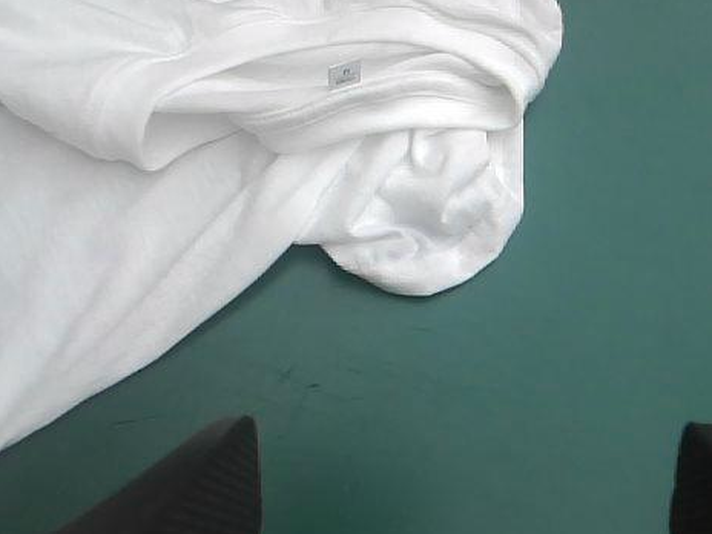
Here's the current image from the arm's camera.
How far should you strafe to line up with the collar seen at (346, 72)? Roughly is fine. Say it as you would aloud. left by six centimetres
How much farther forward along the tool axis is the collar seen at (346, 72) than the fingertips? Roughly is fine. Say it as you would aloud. twenty-seven centimetres
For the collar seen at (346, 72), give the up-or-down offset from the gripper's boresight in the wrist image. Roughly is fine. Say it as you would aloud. up by four centimetres
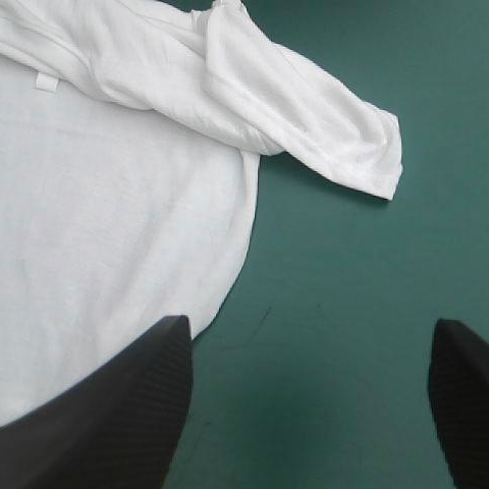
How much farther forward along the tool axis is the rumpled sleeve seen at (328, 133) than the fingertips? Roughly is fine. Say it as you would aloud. twenty-seven centimetres
